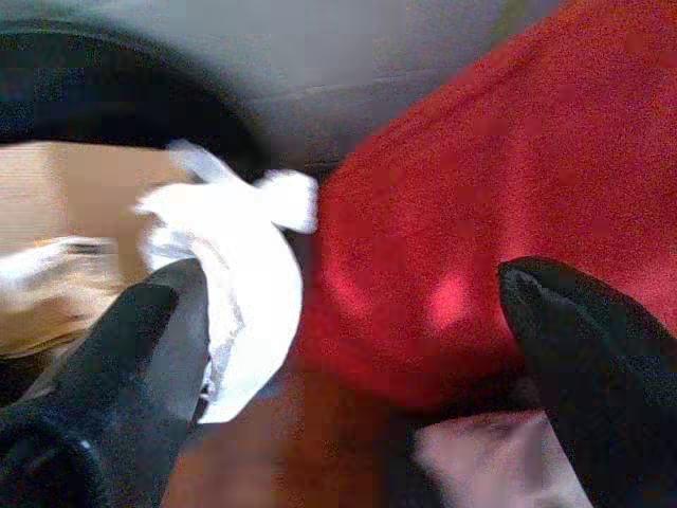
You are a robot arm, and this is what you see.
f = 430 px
Query: distance the surface at (541,315) and the surface at (101,26)
Measure in cm.
Result: About 36.5 centimetres
Query: Please estimate how far the surface at (509,78) lies from the surface at (218,340). Measure in cm.
Result: About 13.5 centimetres
Query: How far are the surface at (482,179) and the surface at (584,468) from each other, in cm?
Result: About 12.0 centimetres
Query: Is it the surface at (218,340) or the surface at (541,315) that's closer to the camera?
Result: The surface at (541,315)
Query: Is the surface at (101,26) further back in the scene than the surface at (493,222)? Yes or no?
Result: Yes
